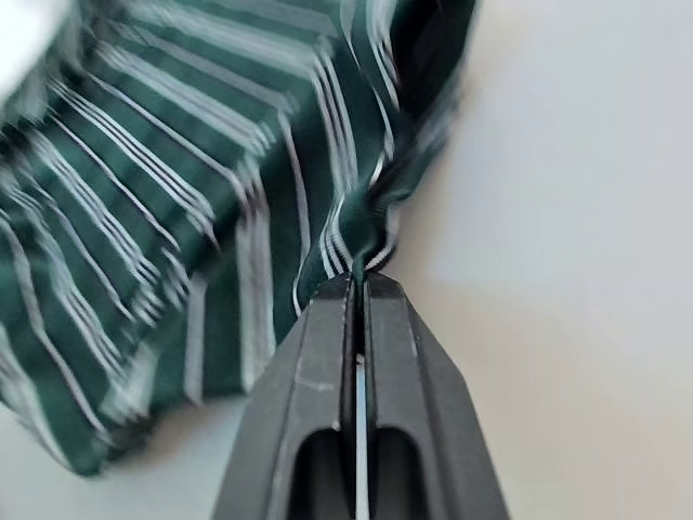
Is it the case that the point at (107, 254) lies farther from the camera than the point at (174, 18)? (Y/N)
N
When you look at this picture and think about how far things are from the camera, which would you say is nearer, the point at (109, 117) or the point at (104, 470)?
Between the point at (109, 117) and the point at (104, 470), the one closer to the camera is the point at (104, 470).
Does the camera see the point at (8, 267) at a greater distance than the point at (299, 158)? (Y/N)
Y
